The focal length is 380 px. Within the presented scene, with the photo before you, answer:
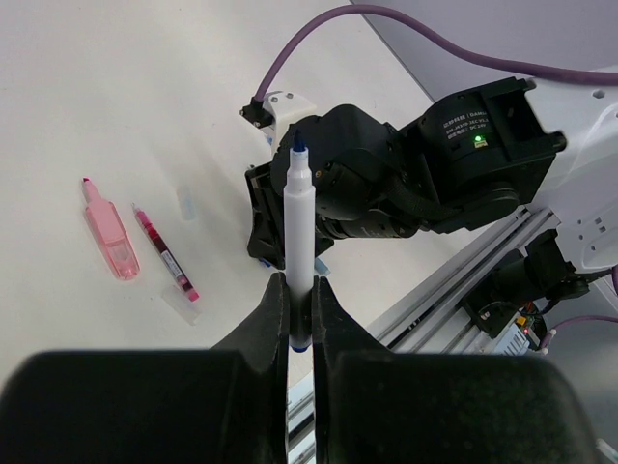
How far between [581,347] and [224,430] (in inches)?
30.26

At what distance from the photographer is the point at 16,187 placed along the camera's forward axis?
1.162 ft

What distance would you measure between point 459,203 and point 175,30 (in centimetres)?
51.2

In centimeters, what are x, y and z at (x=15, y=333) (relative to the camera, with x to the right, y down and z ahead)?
(-24.0, 8.0, 30.3)

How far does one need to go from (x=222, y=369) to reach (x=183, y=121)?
1.625 feet

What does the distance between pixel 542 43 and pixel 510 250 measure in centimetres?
39.9

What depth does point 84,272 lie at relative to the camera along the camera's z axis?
1.137 ft

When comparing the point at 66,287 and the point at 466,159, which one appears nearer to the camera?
the point at 466,159

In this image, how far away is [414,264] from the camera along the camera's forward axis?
0.543 meters

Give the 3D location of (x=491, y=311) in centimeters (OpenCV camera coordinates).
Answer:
(26.7, 11.2, 55.0)

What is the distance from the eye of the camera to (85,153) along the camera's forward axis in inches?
15.78

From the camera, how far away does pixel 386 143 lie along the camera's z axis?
241 millimetres

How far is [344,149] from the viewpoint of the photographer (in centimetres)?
21.0

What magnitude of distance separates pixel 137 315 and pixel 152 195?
13.4 centimetres

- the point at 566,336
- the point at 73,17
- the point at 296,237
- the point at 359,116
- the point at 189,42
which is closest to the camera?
the point at 296,237

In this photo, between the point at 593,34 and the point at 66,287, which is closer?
the point at 66,287

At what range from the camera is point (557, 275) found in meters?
0.486

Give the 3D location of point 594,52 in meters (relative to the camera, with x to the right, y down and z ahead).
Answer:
(0.499, -0.321, 0.655)

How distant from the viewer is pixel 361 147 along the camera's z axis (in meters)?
0.210

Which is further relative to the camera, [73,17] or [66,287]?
[73,17]

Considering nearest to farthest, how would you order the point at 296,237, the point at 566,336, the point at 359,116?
the point at 296,237, the point at 359,116, the point at 566,336

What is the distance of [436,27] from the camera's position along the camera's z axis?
32.48 inches

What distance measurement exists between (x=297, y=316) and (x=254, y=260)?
0.308m
